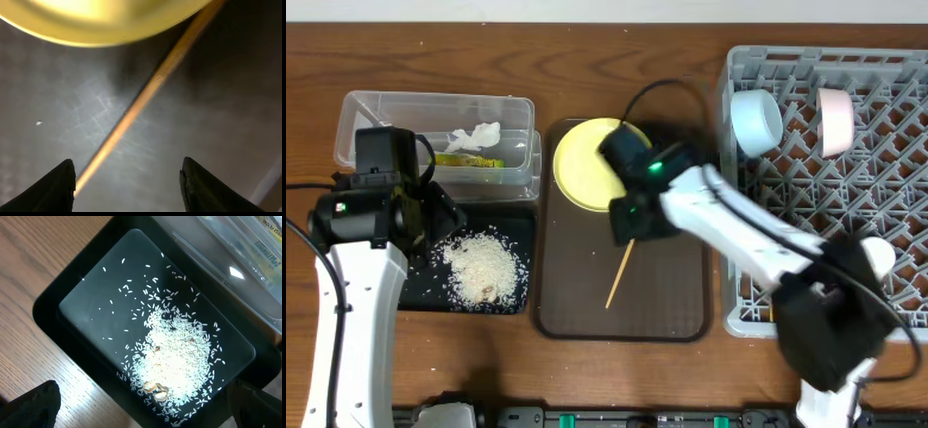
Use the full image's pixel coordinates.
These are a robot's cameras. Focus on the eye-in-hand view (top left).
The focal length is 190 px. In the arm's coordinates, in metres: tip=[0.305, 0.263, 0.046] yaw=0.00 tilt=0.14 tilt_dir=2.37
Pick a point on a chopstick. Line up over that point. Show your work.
Chopstick: at (137, 109)
Where the gripper would land: (131, 128)
Offset right in the image ≈ 0.004 m
Offset up in the image ≈ 0.016 m
Image right, in the arm's axes = (cos(yaw), sin(yaw)) = (cos(0.00), sin(0.00)) = (1.000, 0.000)
Image up, in the arm's axes = (-sin(yaw), cos(yaw)) = (0.000, 1.000)
Move = offset right * image right + offset up * image up = 0.004 * (1.000, 0.000) + 0.016 * (0.000, 1.000) = (0.004, 0.016) m
New position = tip + move = (0.305, 0.263) + (0.004, 0.016) = (0.309, 0.279) m
Length of the move = sqrt(0.004^2 + 0.016^2) = 0.016 m
Lined up to begin with (within 0.02 m)? 0.016 < 0.02, so yes
